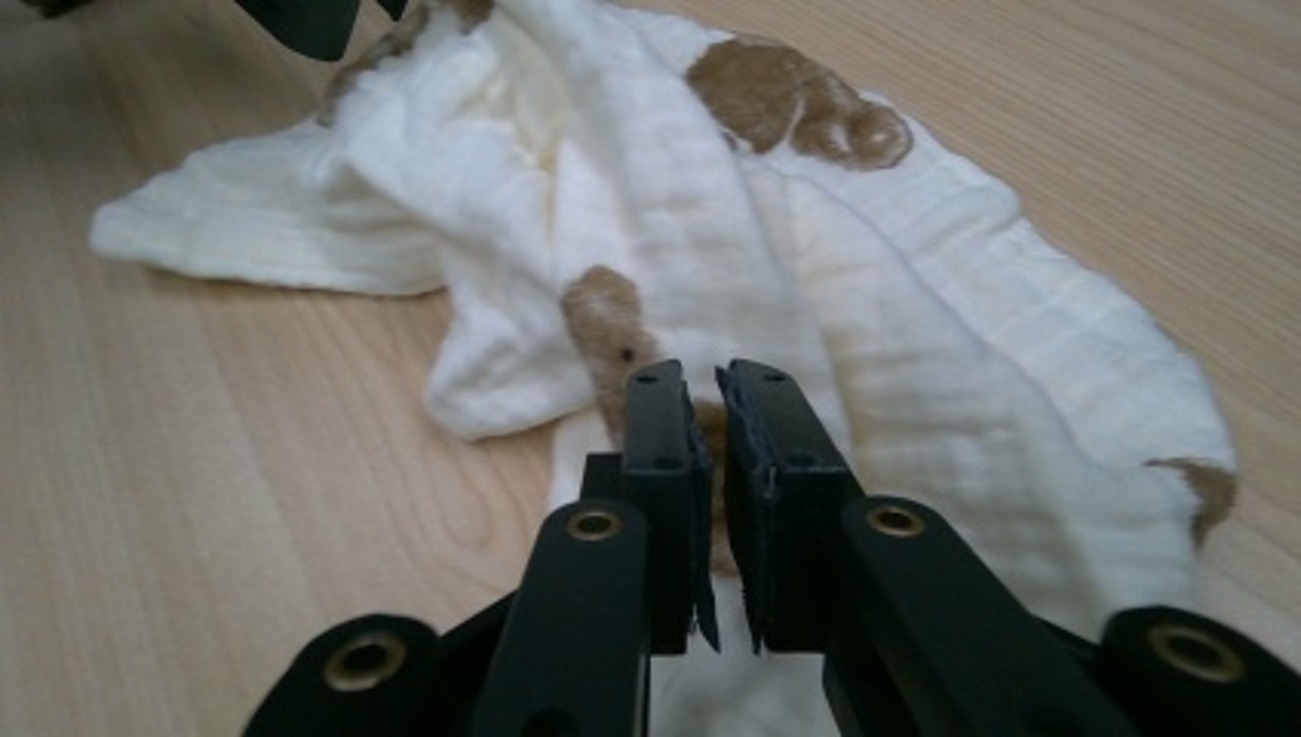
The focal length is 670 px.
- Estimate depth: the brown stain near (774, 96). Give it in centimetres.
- Roughly 17 centimetres.
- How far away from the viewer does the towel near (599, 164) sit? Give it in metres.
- Approximately 0.13 metres.
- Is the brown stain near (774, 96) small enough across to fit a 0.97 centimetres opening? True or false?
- false
